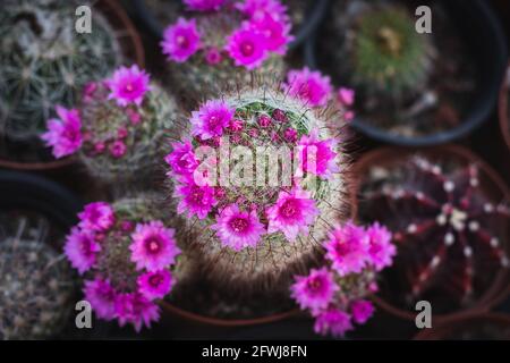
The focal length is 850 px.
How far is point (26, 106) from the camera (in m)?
0.365
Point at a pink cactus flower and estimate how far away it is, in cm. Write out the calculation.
Position in the image: (238, 228)
Edges: (217, 219), (260, 236)
Apparent size = √((260 - 217)² + (236 - 219)²) = 46 px
Actual size ≈ 1.5 cm
Distance = focal length × actual size / apparent size = 850 × 1.5 / 46 = 27.7 cm
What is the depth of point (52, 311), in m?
0.340
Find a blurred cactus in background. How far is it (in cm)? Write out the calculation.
Position in the image: (116, 126)
Edges: (54, 155), (171, 98)
Apparent size = √((171 - 54)² + (155 - 98)²) = 130 px
Actual size ≈ 4.9 cm
Distance = focal length × actual size / apparent size = 850 × 4.9 / 130 = 32.0 cm
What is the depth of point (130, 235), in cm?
30.9
